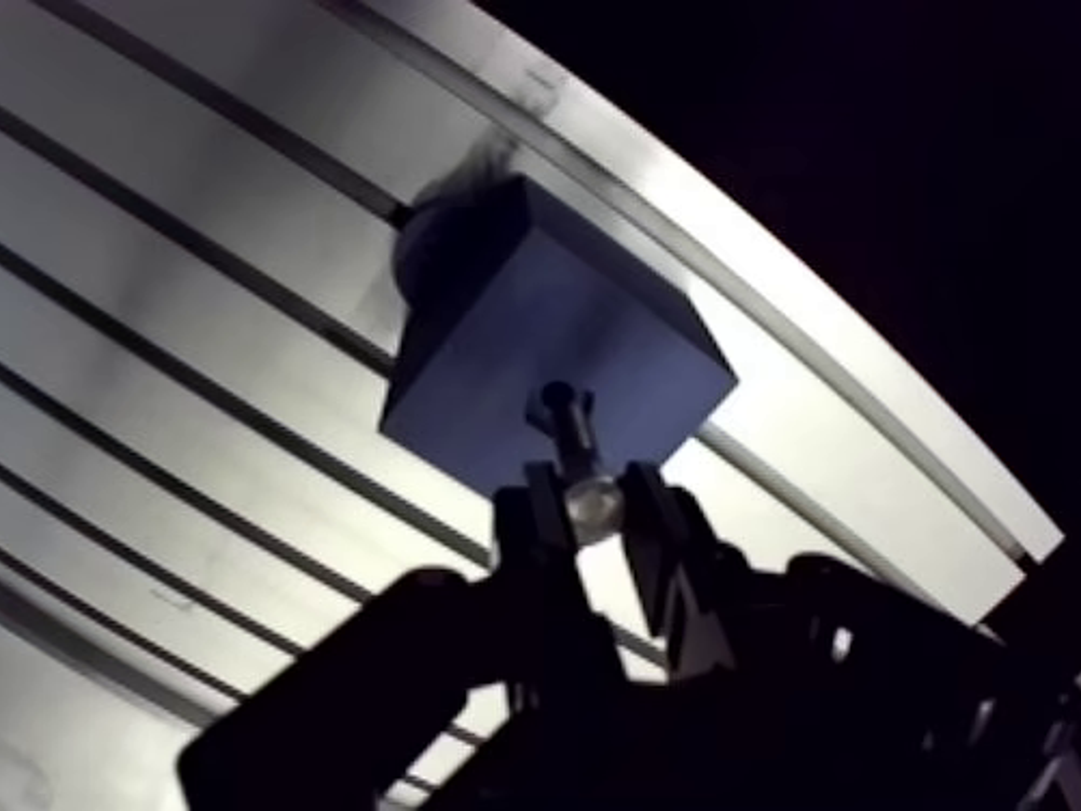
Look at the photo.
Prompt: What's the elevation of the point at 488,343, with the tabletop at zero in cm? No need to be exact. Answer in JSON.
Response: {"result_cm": 7}

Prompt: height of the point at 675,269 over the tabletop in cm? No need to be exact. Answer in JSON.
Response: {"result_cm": 0}

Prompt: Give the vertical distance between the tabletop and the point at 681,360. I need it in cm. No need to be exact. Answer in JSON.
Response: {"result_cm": 7}

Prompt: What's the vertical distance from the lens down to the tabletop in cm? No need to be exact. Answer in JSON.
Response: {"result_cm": 28}

